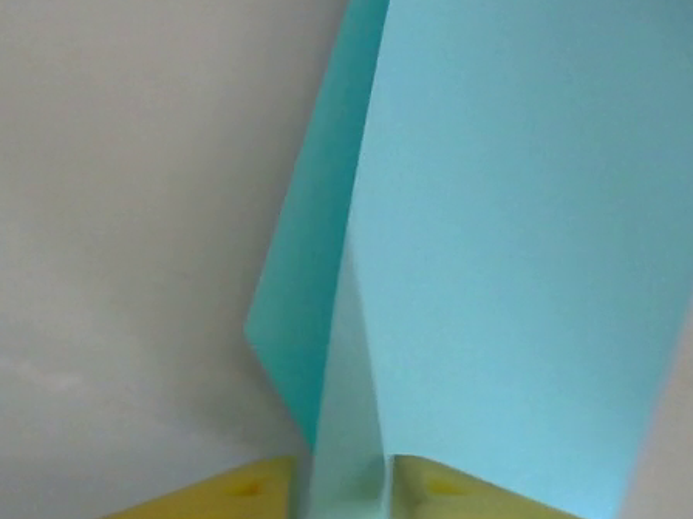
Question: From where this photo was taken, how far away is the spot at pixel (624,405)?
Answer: Around 5.6 inches.

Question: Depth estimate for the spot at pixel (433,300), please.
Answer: Around 5.1 inches.

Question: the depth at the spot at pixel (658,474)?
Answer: Around 5.8 inches.

